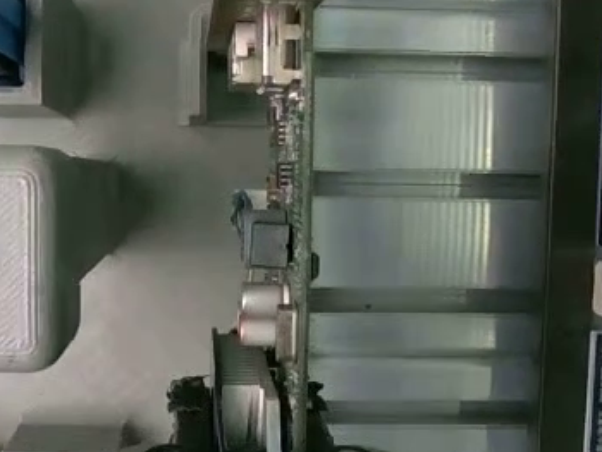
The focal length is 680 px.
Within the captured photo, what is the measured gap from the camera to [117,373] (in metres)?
0.222

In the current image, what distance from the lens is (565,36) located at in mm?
222

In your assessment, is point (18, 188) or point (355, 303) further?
point (355, 303)

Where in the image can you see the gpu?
[289,134]

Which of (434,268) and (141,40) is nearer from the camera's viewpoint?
(141,40)

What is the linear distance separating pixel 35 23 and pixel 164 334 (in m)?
0.107

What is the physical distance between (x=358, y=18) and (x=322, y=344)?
0.365 ft

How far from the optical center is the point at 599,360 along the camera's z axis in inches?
9.20

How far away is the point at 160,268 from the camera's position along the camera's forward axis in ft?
0.727

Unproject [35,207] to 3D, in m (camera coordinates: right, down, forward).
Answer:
(-0.032, -0.002, 0.079)

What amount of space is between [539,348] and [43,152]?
197 millimetres

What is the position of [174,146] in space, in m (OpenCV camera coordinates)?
(-0.042, -0.026, 0.219)

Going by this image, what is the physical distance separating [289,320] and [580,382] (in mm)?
142

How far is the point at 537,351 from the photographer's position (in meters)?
0.239

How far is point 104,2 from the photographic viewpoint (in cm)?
21.1

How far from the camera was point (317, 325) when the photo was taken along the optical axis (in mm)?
237

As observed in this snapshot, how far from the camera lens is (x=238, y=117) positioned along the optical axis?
0.697 feet

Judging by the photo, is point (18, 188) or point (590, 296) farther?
point (590, 296)
